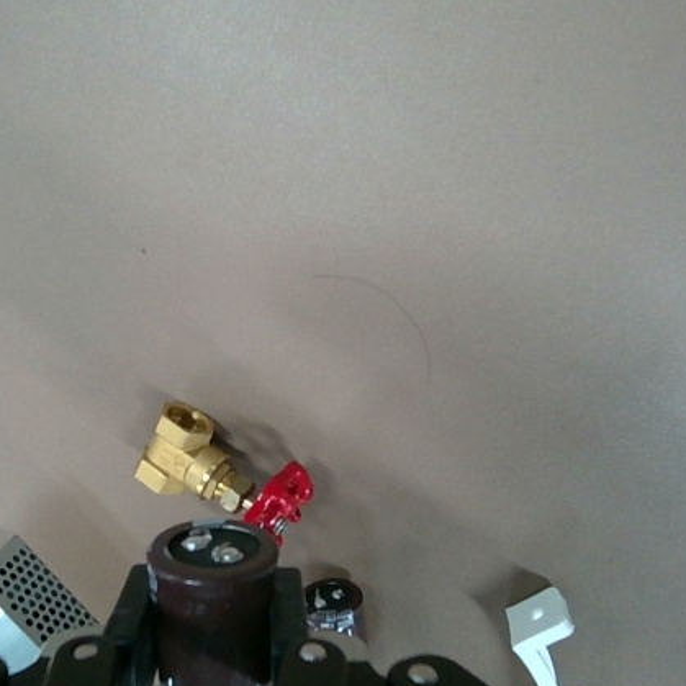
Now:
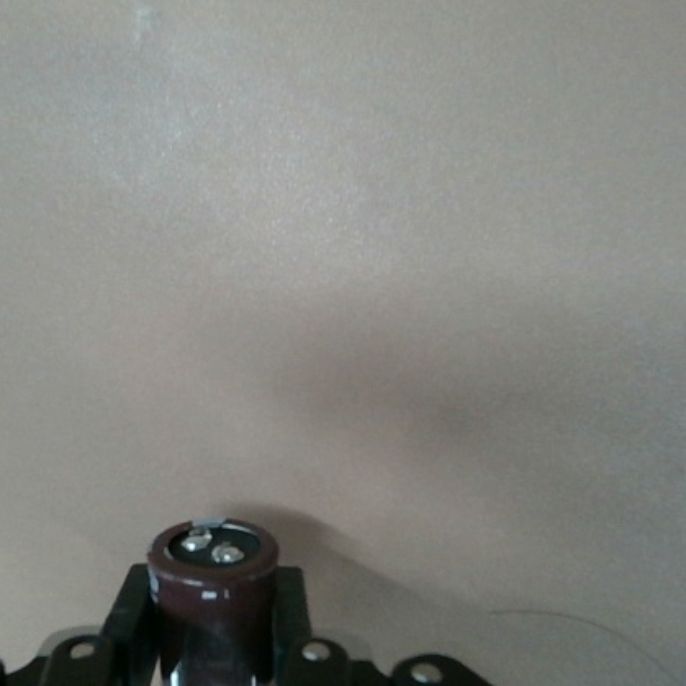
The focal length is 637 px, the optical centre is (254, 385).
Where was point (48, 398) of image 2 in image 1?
[31, 101]
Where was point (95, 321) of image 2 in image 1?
[70, 45]
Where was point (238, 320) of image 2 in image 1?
[171, 54]
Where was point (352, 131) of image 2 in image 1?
out of view
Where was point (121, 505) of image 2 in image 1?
[77, 186]
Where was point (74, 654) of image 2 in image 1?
on the gripper
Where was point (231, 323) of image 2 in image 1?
[166, 56]
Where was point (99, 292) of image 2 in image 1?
[75, 22]
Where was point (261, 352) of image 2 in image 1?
[184, 80]
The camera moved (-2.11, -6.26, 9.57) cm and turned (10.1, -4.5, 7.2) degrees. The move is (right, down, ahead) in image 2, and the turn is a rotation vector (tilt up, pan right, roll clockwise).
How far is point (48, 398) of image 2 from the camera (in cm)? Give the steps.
In image 1: (31, 101)
Lens distortion: small
Without the rotation = (31, 101) rotated by (-10.1, 4.5, -7.2) degrees = (72, 256)
Disparity in y = 256 − 398 = -142 px
Pixels from centre = 256 − 385 = -129 px
Depth = (focal length × move down − pixels from centre × move ahead) / disparity = (637 × (-6.26) − (-129) × 9.57) / (-142) = (-3987.62 − (-1234.53)) / (-142) = -2753.09 / (-142) = 19.4 cm
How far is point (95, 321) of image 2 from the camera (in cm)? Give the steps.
In image 1: (70, 45)
Lens distortion: small
Without the rotation = (70, 45) rotated by (-10.1, 4.5, -7.2) degrees = (103, 203)
Disparity in y = 203 − 321 = -118 px
Pixels from centre = 203 − 385 = -182 px
Depth = (focal length × move down − pixels from centre × move ahead) / disparity = (637 × (-6.26) − (-182) × 9.57) / (-118) = (-3987.62 − (-1741.74)) / (-118) = -2245.88 / (-118) = 19.0 cm
